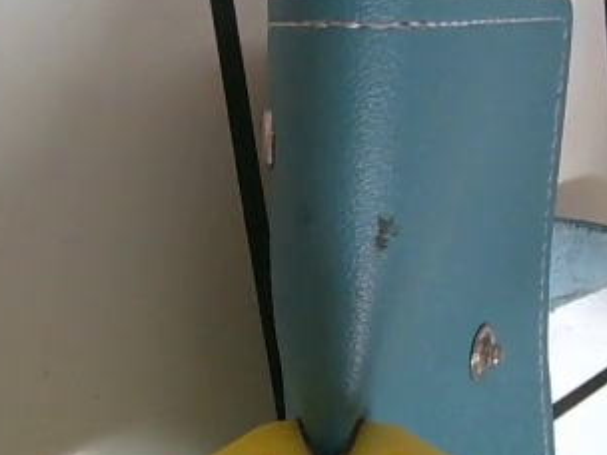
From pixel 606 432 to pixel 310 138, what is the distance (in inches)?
5.46

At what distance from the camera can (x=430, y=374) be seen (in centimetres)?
9.7

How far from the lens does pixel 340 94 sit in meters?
0.076

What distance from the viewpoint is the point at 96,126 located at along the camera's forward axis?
10.1 centimetres

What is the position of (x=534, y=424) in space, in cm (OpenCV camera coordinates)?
(3.5, 3.0, 12.2)

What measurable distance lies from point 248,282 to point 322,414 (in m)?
0.035

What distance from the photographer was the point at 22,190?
96 mm

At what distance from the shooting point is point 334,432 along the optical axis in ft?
0.284

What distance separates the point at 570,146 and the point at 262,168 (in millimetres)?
79

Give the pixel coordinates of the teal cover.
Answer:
(412, 198)

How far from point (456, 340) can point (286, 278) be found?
26mm

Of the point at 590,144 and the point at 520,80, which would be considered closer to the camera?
the point at 520,80

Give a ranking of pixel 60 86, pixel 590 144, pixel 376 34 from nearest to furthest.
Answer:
pixel 376 34 → pixel 60 86 → pixel 590 144

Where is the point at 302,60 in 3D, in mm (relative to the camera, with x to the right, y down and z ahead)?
(0, -17, 78)

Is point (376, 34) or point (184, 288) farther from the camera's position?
point (184, 288)

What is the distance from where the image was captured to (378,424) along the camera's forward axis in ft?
0.302

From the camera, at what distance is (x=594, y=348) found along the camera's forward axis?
0.582ft

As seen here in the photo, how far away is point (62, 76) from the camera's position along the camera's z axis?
0.097 metres
